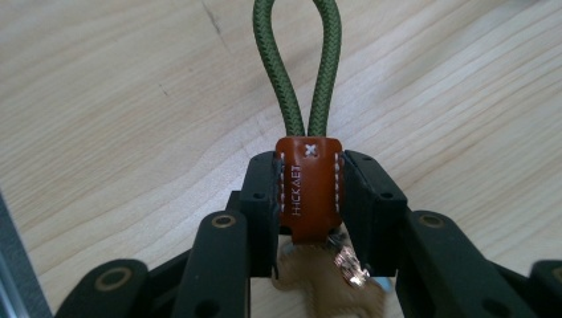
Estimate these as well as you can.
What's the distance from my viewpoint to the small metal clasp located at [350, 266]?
Approximately 4.0 inches.

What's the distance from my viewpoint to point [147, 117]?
Approximately 6.1 inches.

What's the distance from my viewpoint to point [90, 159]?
Approximately 6.1 inches.

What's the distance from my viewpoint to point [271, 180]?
Approximately 3.3 inches.

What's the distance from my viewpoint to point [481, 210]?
Approximately 5.5 inches.

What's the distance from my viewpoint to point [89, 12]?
Approximately 6.6 inches.

